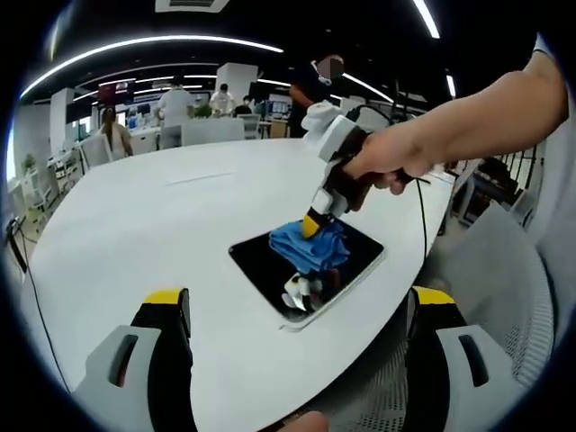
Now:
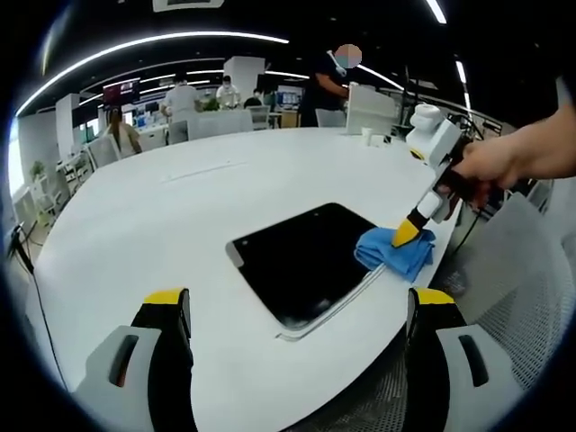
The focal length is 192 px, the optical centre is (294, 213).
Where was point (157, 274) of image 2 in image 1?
[163, 274]
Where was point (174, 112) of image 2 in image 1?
[166, 115]
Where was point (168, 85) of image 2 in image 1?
[161, 87]
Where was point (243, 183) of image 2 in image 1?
[239, 190]
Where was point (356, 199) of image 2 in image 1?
hidden
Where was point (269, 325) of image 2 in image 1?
[272, 318]
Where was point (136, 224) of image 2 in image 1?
[136, 226]
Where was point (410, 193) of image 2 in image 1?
[396, 204]
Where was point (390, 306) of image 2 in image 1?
[378, 301]
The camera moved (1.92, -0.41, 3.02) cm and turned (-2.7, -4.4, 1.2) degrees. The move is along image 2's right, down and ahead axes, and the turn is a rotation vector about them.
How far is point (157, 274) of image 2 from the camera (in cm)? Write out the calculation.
Match in image 1: (163, 274)
Lens distortion: too large to triangulate
Estimated depth ≈ 20.4 cm
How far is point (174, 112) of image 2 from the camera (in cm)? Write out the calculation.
Match in image 1: (166, 115)
Lens distortion: too large to triangulate
Estimated depth ≈ 171.4 cm
